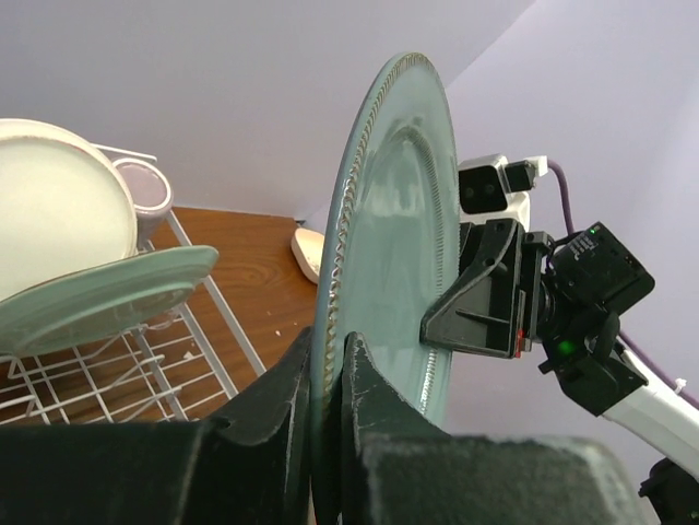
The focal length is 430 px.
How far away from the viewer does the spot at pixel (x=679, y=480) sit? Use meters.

0.469 meters.

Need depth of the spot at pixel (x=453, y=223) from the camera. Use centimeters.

26.7 centimeters.

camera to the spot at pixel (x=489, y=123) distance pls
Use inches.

34.4 inches.

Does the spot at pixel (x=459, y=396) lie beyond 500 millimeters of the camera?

Yes.

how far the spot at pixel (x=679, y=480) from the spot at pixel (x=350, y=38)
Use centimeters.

70.6 centimeters.

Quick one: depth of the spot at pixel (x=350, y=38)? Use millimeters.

634 millimeters.

